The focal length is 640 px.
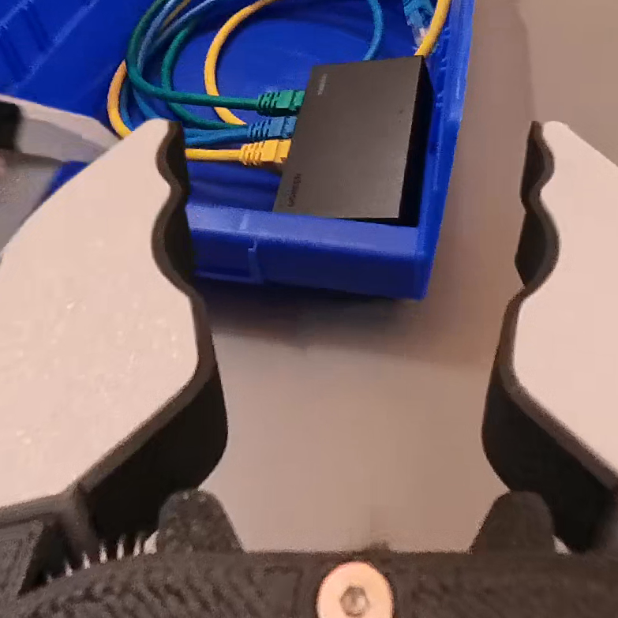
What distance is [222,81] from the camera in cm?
36.0

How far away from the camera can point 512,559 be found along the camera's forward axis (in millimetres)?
58

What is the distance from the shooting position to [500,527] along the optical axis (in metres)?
0.064

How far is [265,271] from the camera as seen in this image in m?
0.242

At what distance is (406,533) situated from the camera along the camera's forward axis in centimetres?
22.5

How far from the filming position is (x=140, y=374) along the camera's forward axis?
0.257 ft

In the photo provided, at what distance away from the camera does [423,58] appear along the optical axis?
0.832ft
